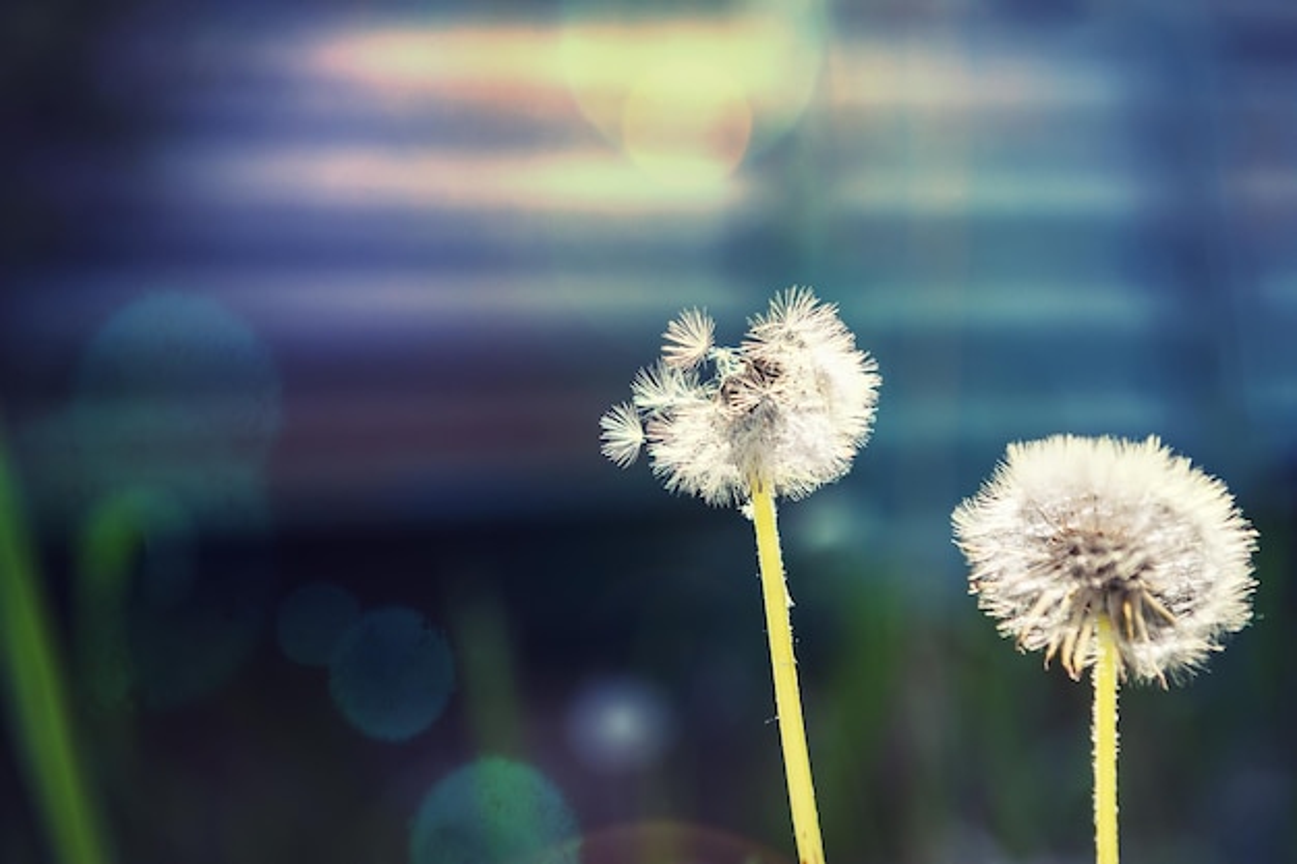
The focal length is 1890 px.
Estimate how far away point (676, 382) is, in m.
0.261
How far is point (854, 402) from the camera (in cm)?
25.6
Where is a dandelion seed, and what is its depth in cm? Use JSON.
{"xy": [1109, 554], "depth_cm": 24.4}
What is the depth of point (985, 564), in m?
0.249
